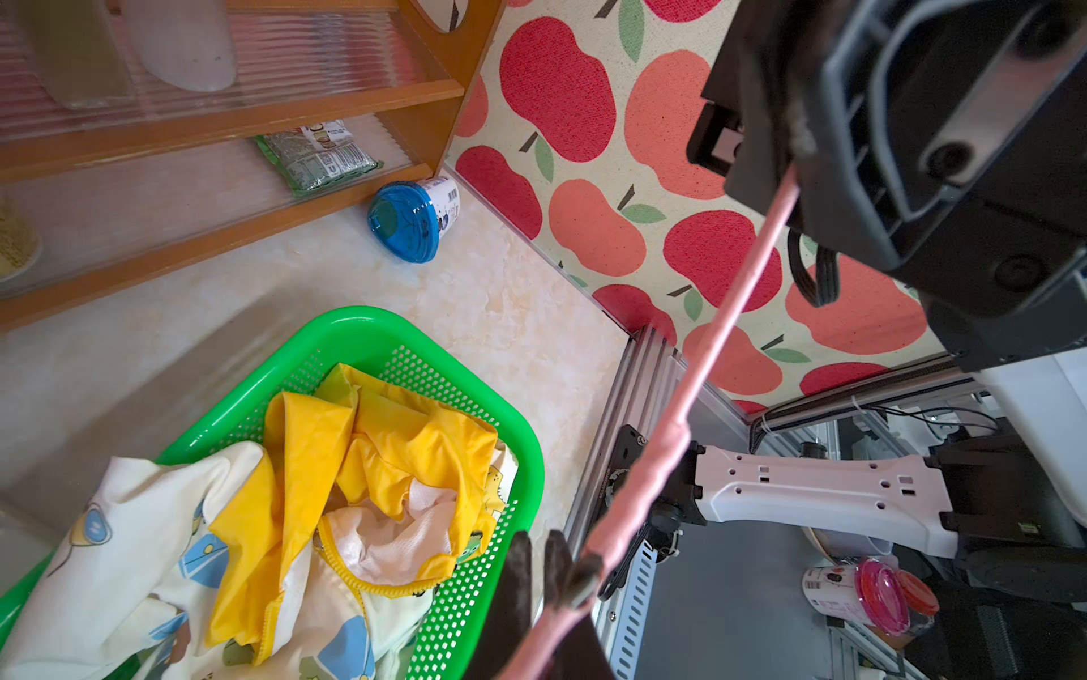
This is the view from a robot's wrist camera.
1. I'm curious how wide the blue-lidded cup is.
About 5 inches.
2. depth of the blue-lidded cup
About 19 inches.
